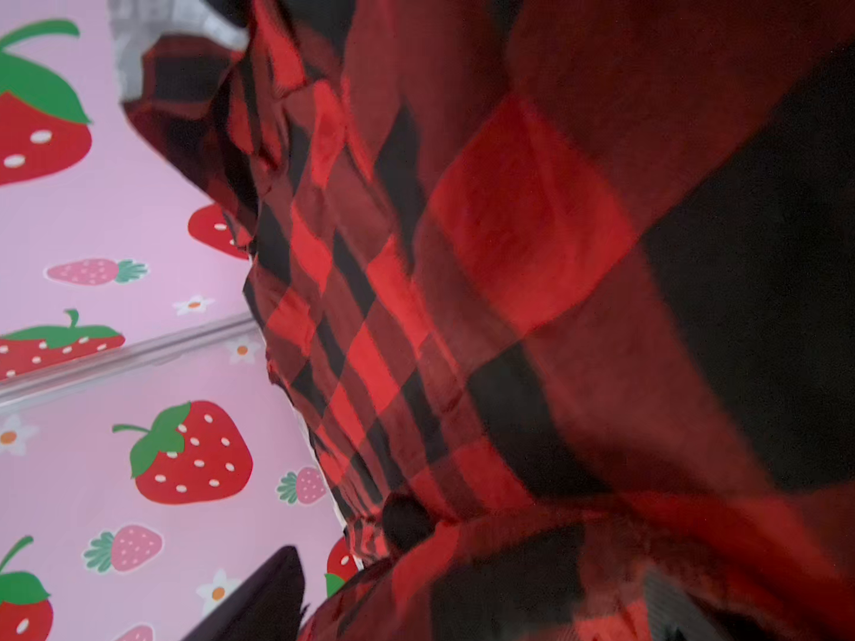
How far should the hand move laterally to line up with the cloth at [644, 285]?
1: 1.2 inches left
2: 1.2 inches right
2

What distance separates the cloth from the camera?
1: 0.4 inches
2: 0.7 inches
3: 1.4 inches
4: 2.8 inches
4

Vertical offset of the cloth w.r.t. gripper axis, end-effector frame.
1: 2.5 inches up
2: 2.5 inches down
1

